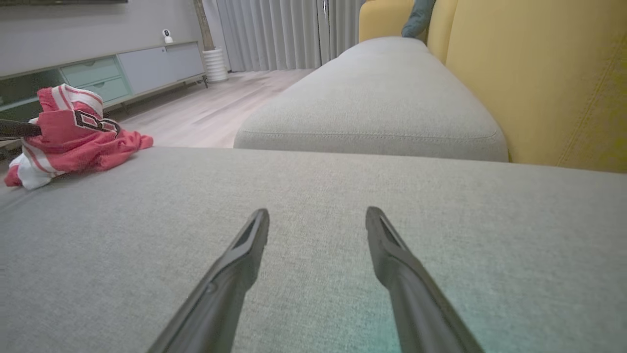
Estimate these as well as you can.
Please tell me the depth of the point at [506, 137] as seen from the camera.
about 18.0 inches

camera to the point at [144, 98] longer than camera to the point at [485, 313]? Yes or no?
yes

please estimate depth for the point at [287, 11]
about 124.8 inches

Is the point at [226, 12] in front of the point at [445, 232], as seen from the camera? Yes or no?
no

Distance of the point at [331, 79] from the lens?
about 27.7 inches

Determine the distance from the point at [485, 313] to the point at [287, 11].
about 157.0 inches

Estimate the true distance between the point at [226, 12] and the point at [506, 137].
about 164.3 inches

Taking depth into account, what's the distance between the point at [144, 98] and the point at [331, 79]?
about 108.6 inches

